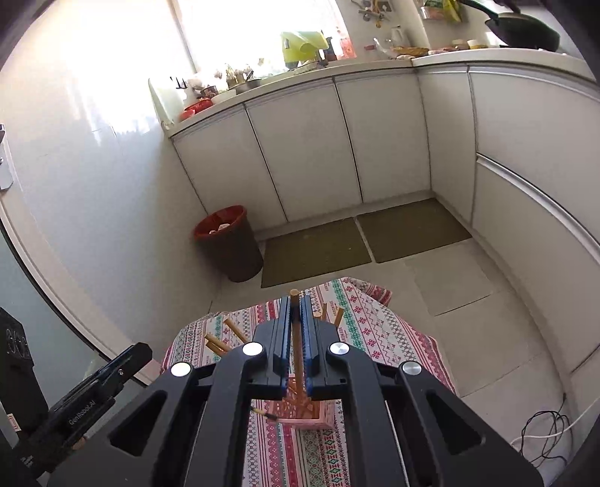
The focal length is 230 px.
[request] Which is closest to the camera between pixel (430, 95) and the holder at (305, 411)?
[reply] holder at (305, 411)
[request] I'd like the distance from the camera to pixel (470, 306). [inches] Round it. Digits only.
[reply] 24
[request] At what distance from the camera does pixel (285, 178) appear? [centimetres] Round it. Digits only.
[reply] 107
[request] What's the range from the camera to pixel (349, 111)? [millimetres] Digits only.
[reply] 871
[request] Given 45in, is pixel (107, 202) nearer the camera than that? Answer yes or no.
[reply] Yes
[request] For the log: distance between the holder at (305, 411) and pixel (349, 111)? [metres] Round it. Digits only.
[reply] 1.05
